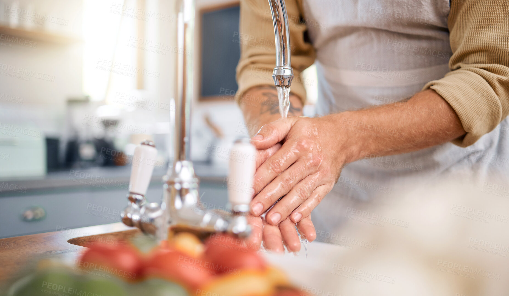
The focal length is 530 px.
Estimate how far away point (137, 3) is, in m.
2.527
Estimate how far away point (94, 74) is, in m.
2.392
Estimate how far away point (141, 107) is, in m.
2.555
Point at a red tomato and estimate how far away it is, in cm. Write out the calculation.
Location: (178, 267)
Edges: (147, 261), (214, 275)
Size in the image = sqrt((214 - 147)^2 + (275 - 261)^2) = 68 px
True size ≈ 6.1 cm
Depth = focal length * true size / size in the image = 530 * 6.1 / 68 = 47.5 cm
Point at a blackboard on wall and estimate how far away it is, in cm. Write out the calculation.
Location: (219, 51)
Edges: (215, 98), (223, 6)
Size in the image = sqrt((223 - 215)^2 + (98 - 6)^2) = 92 px
True size ≈ 45.6 cm
Depth = focal length * true size / size in the image = 530 * 45.6 / 92 = 262.7 cm
